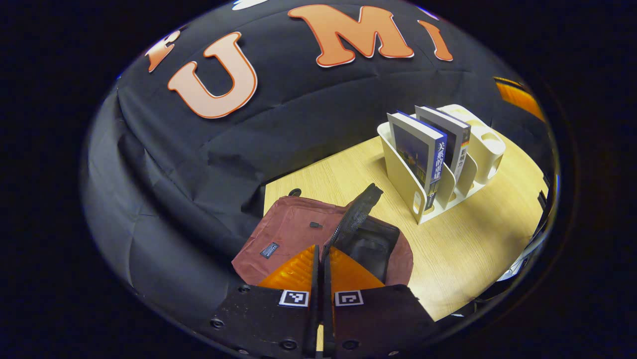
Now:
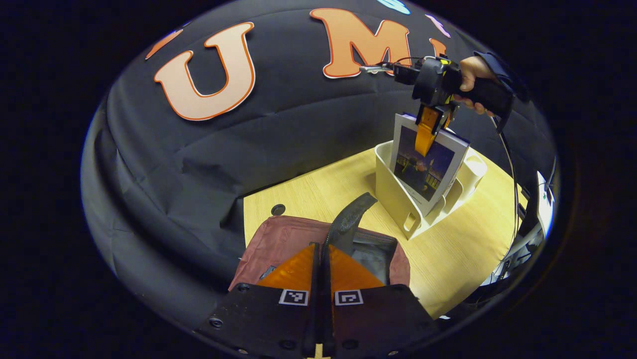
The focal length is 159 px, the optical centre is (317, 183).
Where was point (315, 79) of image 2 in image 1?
[312, 70]
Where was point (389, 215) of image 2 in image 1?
[400, 196]
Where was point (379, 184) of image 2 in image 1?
[390, 168]
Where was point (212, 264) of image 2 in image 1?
[232, 244]
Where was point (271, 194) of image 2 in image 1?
[290, 179]
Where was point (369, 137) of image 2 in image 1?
[378, 119]
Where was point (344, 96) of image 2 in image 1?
[344, 82]
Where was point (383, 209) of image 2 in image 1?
[394, 190]
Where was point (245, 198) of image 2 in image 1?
[267, 185]
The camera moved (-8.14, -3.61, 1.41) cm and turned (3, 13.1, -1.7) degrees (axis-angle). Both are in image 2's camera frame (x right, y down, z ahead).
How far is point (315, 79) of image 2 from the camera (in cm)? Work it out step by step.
In image 1: (312, 70)
Lens distortion: too large to triangulate
Depth: about 34.1 cm
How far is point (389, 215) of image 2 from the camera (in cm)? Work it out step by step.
In image 1: (400, 196)
Lens distortion: too large to triangulate
Depth: about 45.0 cm
